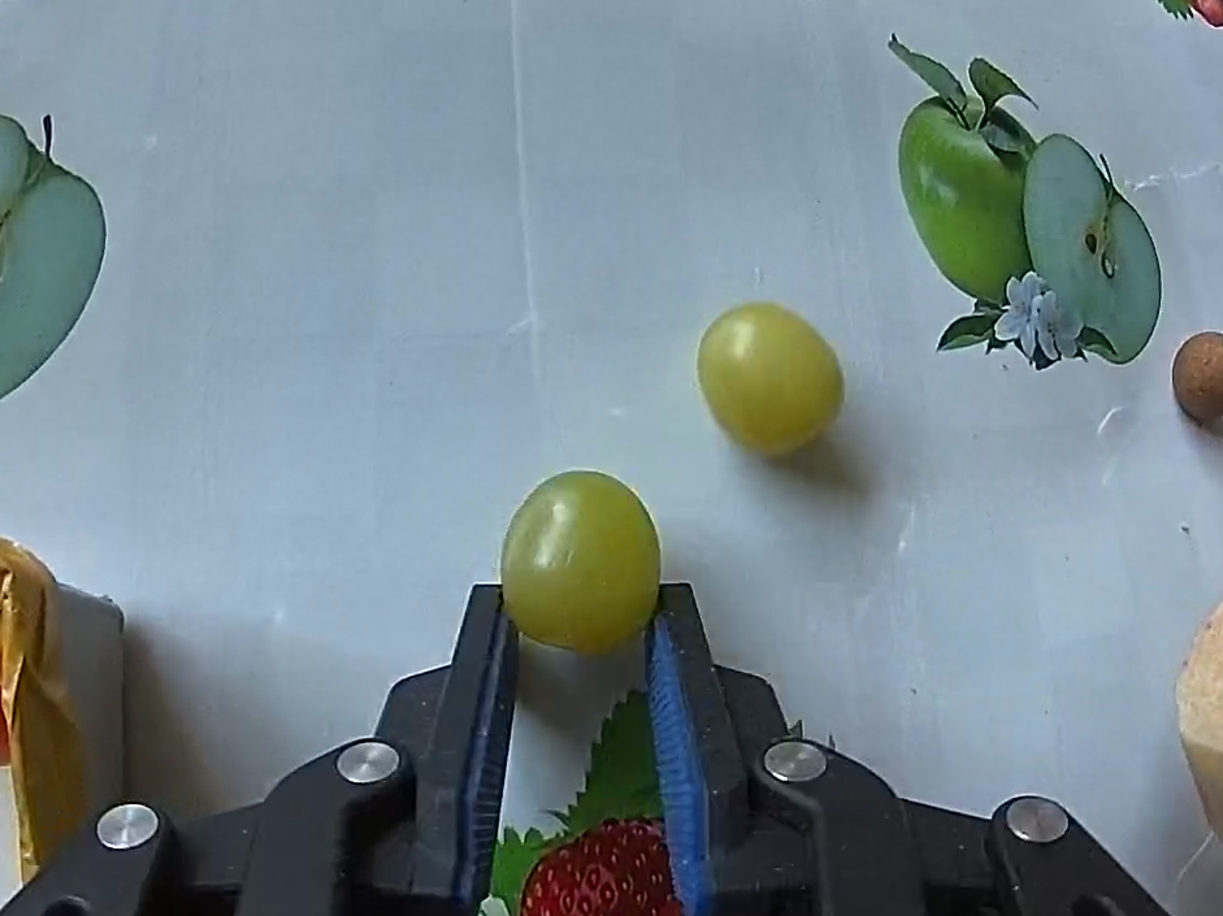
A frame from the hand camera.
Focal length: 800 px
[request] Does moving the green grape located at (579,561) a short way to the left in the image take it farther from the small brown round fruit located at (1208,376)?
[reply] yes
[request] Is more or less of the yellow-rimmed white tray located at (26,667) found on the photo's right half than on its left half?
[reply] less
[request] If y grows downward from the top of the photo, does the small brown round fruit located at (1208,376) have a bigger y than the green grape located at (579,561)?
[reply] no
